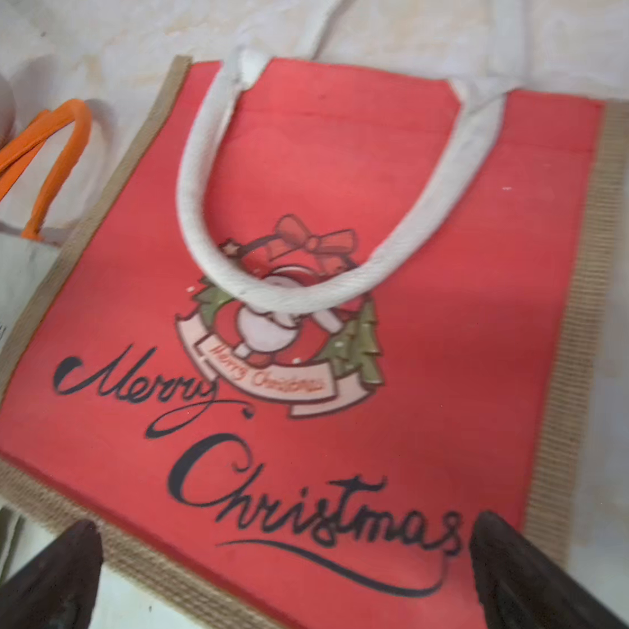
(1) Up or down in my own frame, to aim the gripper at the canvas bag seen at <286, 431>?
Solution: It's down.
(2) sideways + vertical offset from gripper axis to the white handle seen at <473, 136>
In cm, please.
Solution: Move the gripper 9.1cm right and 8.2cm up.
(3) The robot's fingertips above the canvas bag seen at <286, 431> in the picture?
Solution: No.
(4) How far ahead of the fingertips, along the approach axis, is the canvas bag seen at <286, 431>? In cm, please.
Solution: Around 7.0cm to go.
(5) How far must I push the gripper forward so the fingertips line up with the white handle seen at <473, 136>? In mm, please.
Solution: It's 143mm.
